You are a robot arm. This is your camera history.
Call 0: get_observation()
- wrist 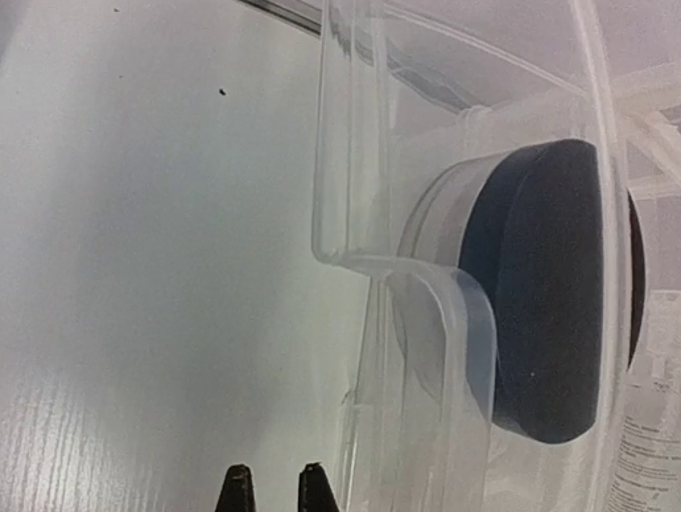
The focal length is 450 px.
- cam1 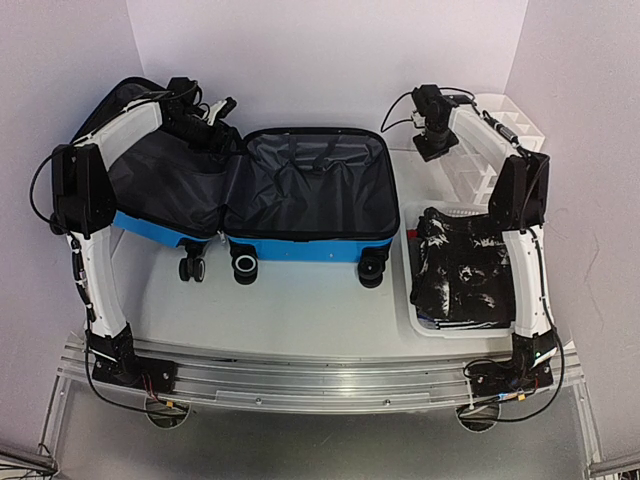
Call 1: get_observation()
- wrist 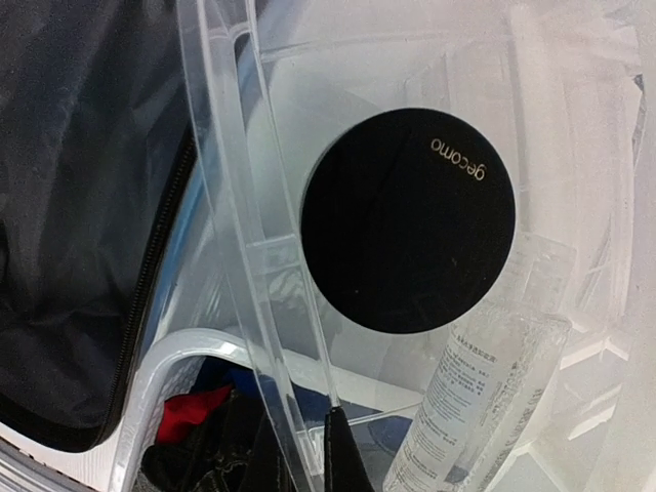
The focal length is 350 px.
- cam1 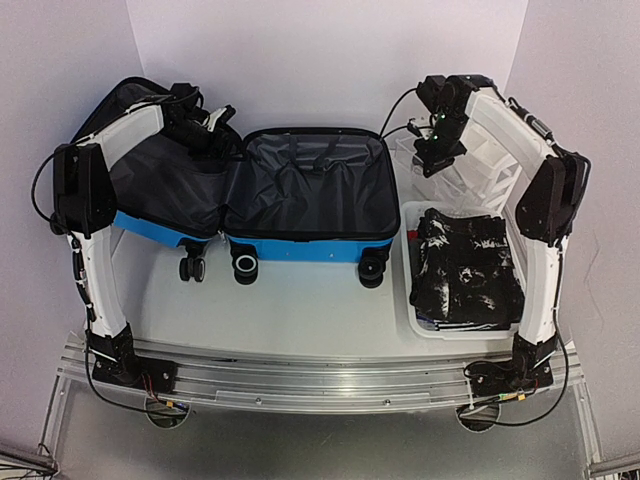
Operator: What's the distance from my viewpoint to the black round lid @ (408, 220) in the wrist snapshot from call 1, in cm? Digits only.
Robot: 9.2
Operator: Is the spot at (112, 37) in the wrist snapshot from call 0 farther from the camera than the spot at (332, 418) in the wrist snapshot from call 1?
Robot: yes
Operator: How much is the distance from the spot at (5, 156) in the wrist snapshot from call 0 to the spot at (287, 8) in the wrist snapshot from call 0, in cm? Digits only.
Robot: 17.9
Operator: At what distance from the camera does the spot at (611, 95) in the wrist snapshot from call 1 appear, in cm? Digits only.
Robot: 26.0
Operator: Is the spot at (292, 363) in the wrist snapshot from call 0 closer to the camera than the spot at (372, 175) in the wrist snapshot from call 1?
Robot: no
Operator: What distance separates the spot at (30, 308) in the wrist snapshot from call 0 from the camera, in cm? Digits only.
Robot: 17.2
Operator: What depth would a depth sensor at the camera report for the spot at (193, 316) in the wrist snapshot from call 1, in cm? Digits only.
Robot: 26.4
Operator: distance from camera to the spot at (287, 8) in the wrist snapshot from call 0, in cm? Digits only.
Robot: 24.5
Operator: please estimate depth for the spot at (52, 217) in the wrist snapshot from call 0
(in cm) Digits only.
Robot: 17.8
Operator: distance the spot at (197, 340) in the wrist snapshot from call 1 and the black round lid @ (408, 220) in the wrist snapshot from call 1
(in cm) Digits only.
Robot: 12.0
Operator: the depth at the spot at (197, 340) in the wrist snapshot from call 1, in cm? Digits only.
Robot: 16.0
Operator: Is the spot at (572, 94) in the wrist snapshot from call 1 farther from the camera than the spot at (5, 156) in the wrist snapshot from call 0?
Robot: yes
